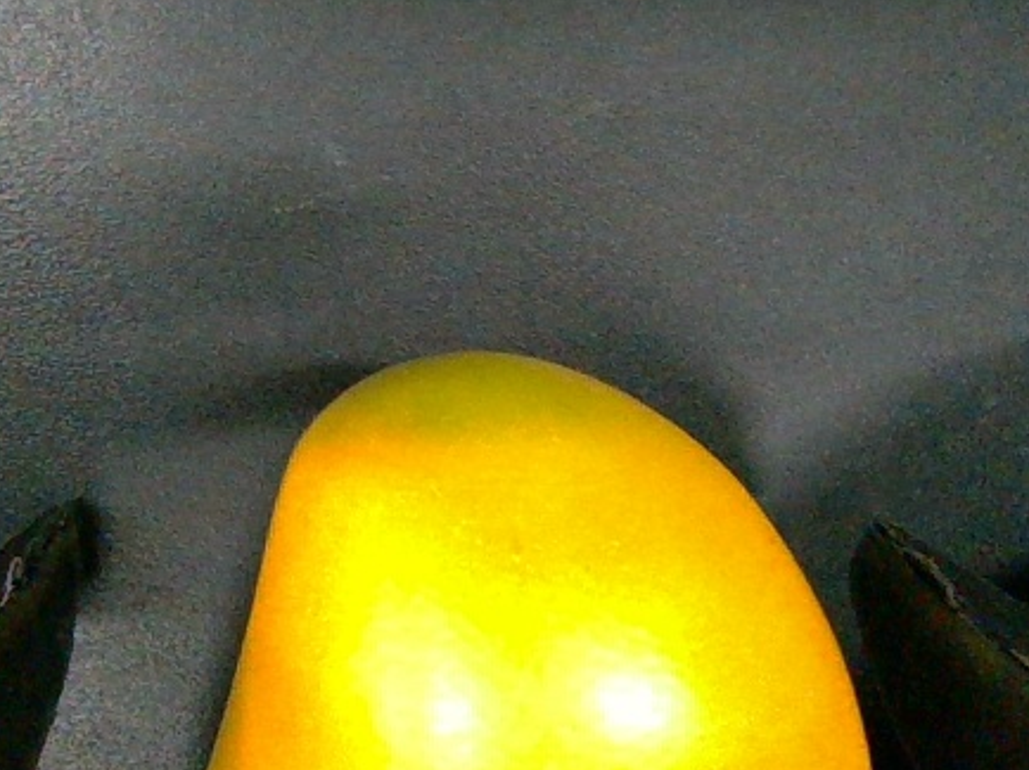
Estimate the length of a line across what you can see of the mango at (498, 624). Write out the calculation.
True size ≈ 4.7 cm
Endpoints: (247, 624), (828, 624)
Size in pixels = 828 - 247 = 581 px
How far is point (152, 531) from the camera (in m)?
0.103
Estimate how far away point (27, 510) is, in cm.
10.2
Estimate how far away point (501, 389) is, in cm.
7.7
